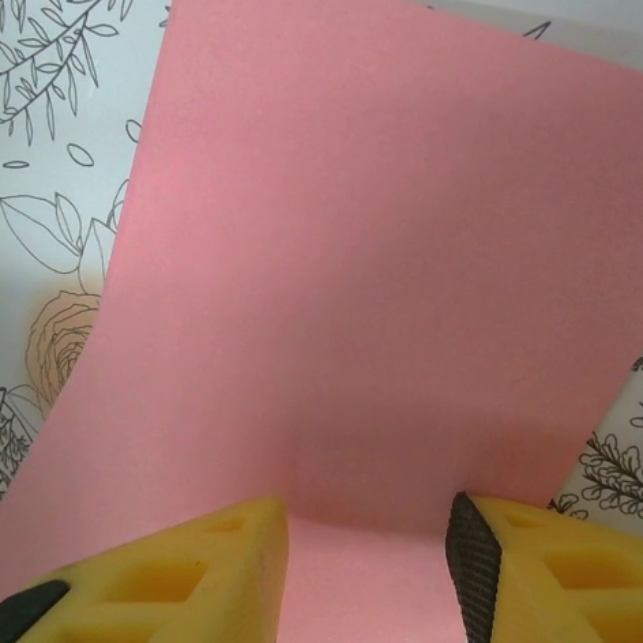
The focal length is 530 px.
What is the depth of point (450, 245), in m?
0.085
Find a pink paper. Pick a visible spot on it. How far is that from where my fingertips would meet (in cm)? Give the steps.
Where the fingertips would meet: at (377, 518), depth ≈ 9.3 cm
Pink paper: at (416, 226), depth ≈ 8.6 cm
Forward = object depth - fingertip depth = 8.6 - 9.3 = -0.7 cm
Right of the fingertips ≈ 0.6 cm
Down from the fingertips ≈ -5.0 cm
Straight-line distance = √(forward² + right² + down²) = √((-0.7)² + 0.6² + (-5.0)²) = 5.1 cm
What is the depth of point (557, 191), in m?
0.078
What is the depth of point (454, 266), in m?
0.085
